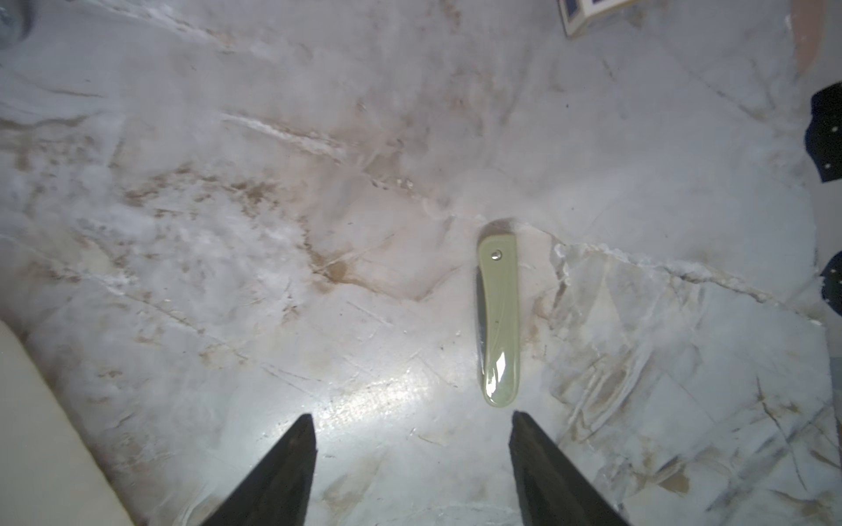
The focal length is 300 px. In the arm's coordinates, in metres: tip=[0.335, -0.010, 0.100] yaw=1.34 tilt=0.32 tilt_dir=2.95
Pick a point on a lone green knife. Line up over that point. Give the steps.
Lone green knife: pixel (497, 314)
Where the gripper would land: (419, 328)
Offset right in the image ≈ 0.046 m
Offset up in the image ≈ 0.012 m
Image right, in the arm's axes = (cos(yaw), sin(yaw)) = (cos(1.34), sin(1.34)) = (0.229, 0.973)
Image up, in the arm's axes = (-sin(yaw), cos(yaw)) = (-0.973, 0.229)
Move = offset right × image right + offset up × image up = 0.046 × (0.229, 0.973) + 0.012 × (-0.973, 0.229) = (-0.001, 0.048) m
Goal = tip + move = (0.335, -0.010) + (-0.001, 0.048) = (0.334, 0.038) m
Length of the move = √((-0.001)² + 0.048²) = 0.048 m
Lined up before moving (within 0.02 m)? 0.048 ≥ 0.02, so no
